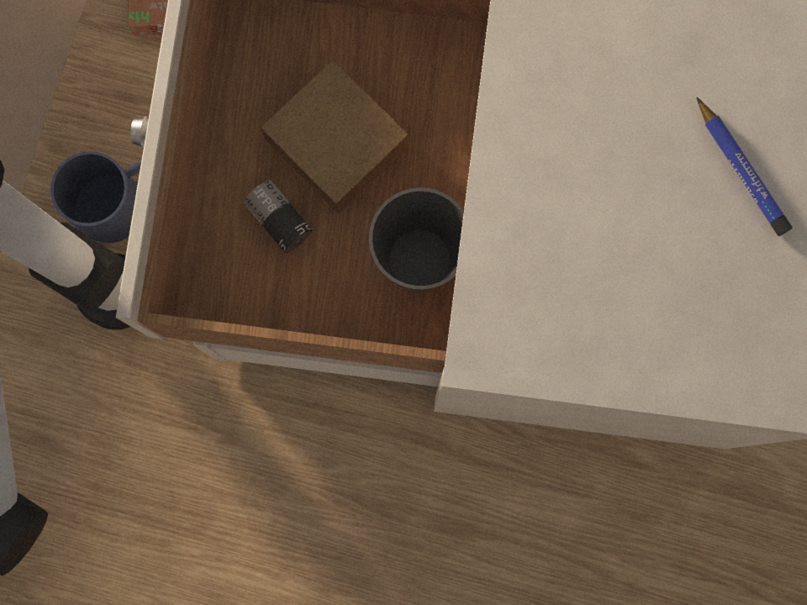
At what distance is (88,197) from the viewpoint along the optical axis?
1.340 m

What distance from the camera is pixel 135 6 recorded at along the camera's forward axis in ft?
4.419

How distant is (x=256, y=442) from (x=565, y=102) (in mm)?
511

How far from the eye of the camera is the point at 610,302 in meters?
0.994

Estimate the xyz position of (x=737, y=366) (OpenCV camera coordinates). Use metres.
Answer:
(0.266, 0.051, 0.986)

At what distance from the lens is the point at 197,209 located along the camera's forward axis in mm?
1163

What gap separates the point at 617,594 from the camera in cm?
127.9

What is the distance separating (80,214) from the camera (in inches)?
52.64

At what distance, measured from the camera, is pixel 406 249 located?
1153 millimetres

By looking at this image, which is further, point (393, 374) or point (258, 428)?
point (258, 428)

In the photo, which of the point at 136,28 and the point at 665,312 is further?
the point at 136,28

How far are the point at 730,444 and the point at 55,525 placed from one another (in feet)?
2.277

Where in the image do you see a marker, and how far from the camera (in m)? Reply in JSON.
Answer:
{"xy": [745, 170], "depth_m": 0.996}

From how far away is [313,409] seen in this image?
1309 mm

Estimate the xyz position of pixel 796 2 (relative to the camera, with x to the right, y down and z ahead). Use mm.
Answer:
(327, -250, 1031)

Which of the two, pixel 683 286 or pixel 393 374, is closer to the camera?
pixel 683 286

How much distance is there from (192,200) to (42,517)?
1.090 feet

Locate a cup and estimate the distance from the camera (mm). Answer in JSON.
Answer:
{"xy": [417, 239], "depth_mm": 1154}

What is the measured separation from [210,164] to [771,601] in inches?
28.40
